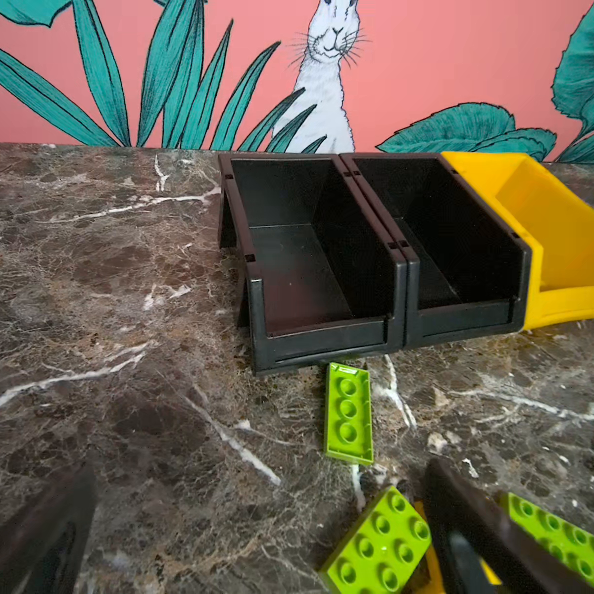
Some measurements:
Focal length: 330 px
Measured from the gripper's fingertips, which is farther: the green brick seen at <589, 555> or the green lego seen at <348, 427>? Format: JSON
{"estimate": "green brick"}
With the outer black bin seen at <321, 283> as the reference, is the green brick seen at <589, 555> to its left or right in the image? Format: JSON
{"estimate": "right"}
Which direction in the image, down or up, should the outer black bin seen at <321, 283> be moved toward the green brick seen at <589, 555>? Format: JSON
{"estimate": "down"}
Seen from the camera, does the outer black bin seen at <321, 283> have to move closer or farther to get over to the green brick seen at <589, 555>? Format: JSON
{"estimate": "closer"}
